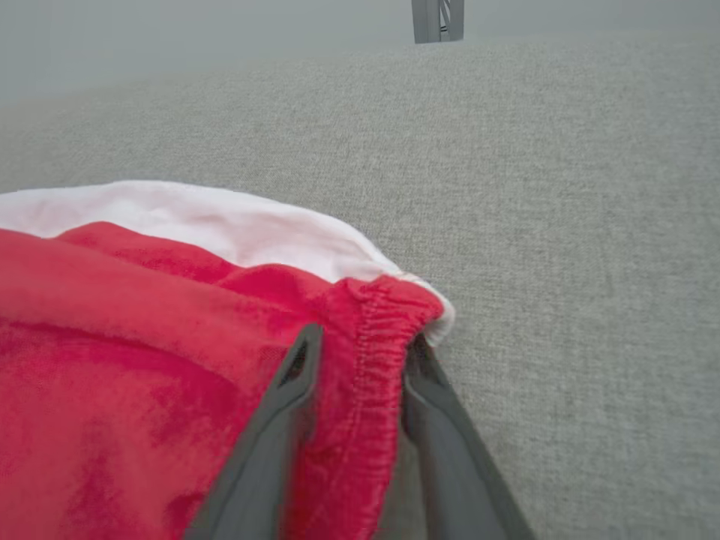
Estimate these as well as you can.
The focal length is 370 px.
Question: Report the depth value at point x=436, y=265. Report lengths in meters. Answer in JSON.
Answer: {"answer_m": 0.132}

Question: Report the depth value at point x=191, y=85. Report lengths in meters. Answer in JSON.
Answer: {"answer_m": 0.297}

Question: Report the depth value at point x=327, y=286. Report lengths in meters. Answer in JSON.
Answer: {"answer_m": 0.113}

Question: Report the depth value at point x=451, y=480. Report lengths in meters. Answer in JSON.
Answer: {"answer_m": 0.058}

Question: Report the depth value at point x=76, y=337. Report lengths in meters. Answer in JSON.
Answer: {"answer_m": 0.110}

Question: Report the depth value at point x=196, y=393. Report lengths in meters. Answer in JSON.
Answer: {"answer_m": 0.101}

